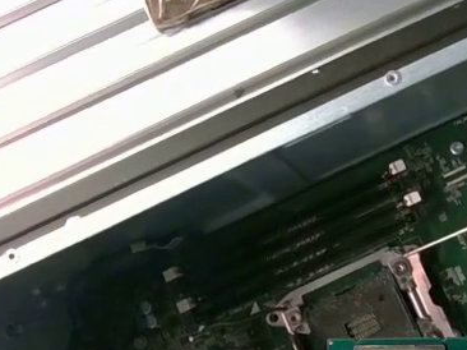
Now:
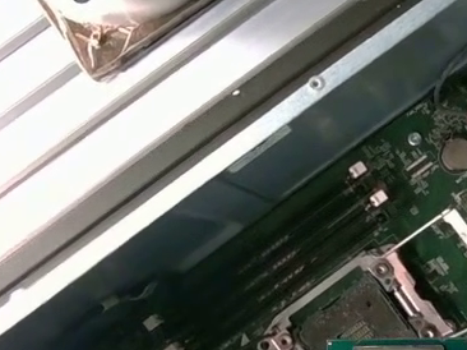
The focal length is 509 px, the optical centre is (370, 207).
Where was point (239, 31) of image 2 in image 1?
[305, 11]
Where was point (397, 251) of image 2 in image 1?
[419, 253]
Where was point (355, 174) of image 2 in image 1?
[394, 171]
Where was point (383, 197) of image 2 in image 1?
[417, 198]
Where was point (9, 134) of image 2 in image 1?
[67, 67]
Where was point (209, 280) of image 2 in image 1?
[233, 245]
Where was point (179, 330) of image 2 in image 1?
[195, 286]
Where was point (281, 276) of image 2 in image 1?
[302, 255]
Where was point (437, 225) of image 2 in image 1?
[462, 236]
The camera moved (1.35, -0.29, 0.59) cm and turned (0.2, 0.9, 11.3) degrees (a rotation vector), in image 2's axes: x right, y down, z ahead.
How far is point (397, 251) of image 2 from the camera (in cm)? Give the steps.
Match in image 1: (419, 253)
Lens distortion: small
Without the rotation = (419, 253) rotated by (-0.2, -0.9, -11.3) degrees = (419, 245)
Shift in x = 419 − 397 = 22 px
Pixels from centre = 419 − 370 = 49 px
Depth = (focal length × move right − pixels from centre × move ahead) / shift = (509 × 1.35 − 49 × 0.59) / 22 = (687.15 − 28.91) / 22 = 658.24 / 22 = 29.9 cm
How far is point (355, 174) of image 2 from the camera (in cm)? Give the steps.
Match in image 1: (394, 171)
Lens distortion: small
Without the rotation = (394, 171) rotated by (-0.2, -0.9, -11.3) degrees = (379, 170)
Shift in x = 379 − 355 = 24 px
Pixels from centre = 379 − 370 = 9 px
Depth = (focal length × move right − pixels from centre × move ahead) / shift = (509 × 1.35 − 9 × 0.59) / 24 = (687.15 − 5.31) / 24 = 681.84 / 24 = 28.4 cm
